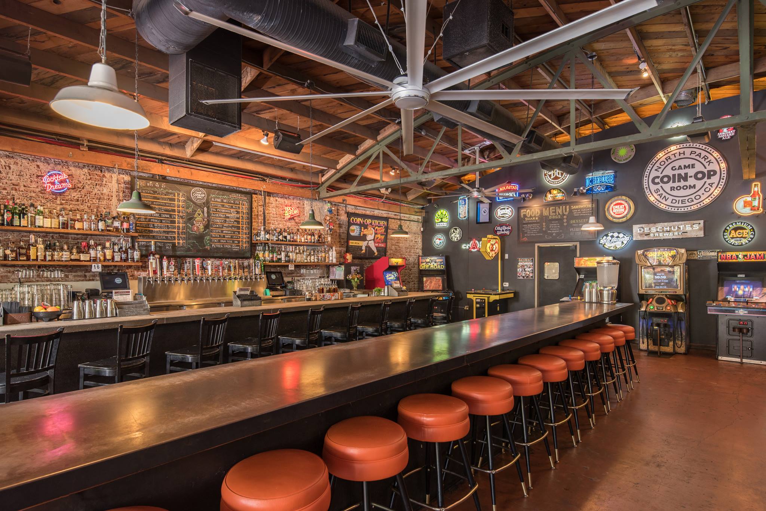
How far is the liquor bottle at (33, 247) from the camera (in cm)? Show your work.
Edges: (32, 234), (32, 261)
True size ≈ 35.2 cm
Apparent size = 261 - 234 = 27 px
Focal length ≈ 390 px
Distance = focal length * true size / apparent size = 390 * 35.2 / 27 = 508.4 cm
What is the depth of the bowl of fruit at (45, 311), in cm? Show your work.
Edges: (32, 312), (61, 312)
True size ≈ 29.8 cm
Apparent size = 61 - 32 = 29 px
Distance = focal length * true size / apparent size = 390 * 29.8 / 29 = 400.8 cm
